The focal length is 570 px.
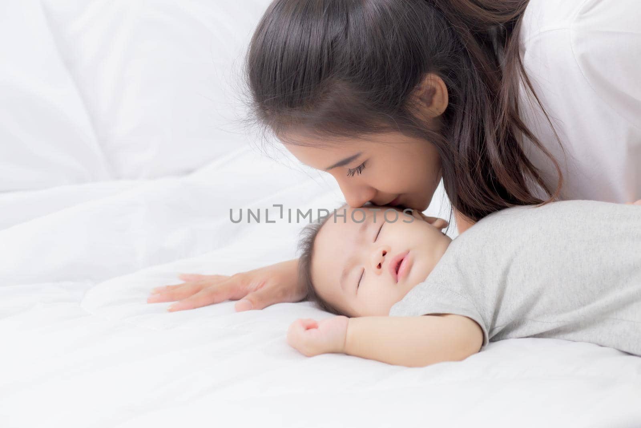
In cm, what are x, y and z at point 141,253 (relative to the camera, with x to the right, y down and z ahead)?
(-43, 10, 137)

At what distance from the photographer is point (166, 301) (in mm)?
1095

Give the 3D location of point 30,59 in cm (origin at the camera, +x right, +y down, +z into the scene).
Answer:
(-95, -51, 188)

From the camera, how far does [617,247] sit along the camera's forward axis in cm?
83

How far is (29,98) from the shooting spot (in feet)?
5.99

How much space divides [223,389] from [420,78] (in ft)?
2.03

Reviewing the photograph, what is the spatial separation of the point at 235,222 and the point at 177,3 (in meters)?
1.02

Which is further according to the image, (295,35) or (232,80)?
(232,80)

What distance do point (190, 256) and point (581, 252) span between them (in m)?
0.92

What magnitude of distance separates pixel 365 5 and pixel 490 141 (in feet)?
1.08

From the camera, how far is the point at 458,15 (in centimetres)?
104

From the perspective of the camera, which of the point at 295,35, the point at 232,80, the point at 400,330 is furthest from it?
the point at 232,80

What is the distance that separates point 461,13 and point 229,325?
0.69 meters

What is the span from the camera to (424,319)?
83cm

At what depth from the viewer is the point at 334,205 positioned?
62.8 inches

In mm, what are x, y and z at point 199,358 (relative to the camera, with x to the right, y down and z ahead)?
(-171, 204, 805)

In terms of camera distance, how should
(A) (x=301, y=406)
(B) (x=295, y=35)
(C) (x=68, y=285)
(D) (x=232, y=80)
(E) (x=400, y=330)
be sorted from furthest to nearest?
1. (D) (x=232, y=80)
2. (C) (x=68, y=285)
3. (B) (x=295, y=35)
4. (E) (x=400, y=330)
5. (A) (x=301, y=406)

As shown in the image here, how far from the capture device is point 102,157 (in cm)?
192

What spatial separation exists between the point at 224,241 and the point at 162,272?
30 centimetres

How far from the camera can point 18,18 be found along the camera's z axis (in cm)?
189

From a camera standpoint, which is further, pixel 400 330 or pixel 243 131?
pixel 243 131

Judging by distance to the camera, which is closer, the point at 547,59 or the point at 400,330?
the point at 400,330

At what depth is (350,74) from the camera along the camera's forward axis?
97cm
